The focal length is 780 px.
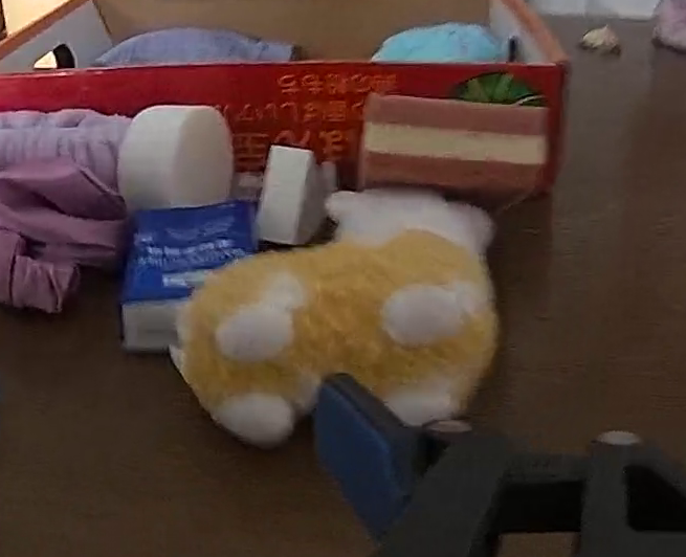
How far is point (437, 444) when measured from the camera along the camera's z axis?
0.107 m

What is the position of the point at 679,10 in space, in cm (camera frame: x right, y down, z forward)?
(32.7, -23.4, 65.5)

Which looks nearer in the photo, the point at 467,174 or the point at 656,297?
the point at 467,174

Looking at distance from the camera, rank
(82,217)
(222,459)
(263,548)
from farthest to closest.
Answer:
1. (82,217)
2. (222,459)
3. (263,548)

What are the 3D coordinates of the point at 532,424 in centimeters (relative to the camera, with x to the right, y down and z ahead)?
(6.7, 5.1, 26.4)

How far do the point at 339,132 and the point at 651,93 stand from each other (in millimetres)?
302

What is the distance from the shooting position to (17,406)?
0.266m

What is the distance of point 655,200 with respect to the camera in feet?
1.338

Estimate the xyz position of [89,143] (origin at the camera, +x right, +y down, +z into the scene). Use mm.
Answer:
(-117, -62, 345)

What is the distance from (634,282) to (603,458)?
0.261 metres

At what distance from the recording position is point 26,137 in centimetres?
35.3

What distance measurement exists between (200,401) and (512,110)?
0.533 ft

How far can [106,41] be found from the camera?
1.913 ft

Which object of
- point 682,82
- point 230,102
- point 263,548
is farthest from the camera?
point 682,82

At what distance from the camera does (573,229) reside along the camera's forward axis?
380 millimetres

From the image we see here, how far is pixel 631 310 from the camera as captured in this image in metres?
0.320

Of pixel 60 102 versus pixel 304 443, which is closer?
pixel 304 443

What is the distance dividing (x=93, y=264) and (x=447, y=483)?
26.9cm

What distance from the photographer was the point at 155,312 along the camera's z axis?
0.935 ft

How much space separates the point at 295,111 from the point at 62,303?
0.156 metres

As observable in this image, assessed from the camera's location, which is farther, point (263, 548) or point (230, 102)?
point (230, 102)

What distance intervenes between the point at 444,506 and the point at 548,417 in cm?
19.2

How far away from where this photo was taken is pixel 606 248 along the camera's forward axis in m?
0.364
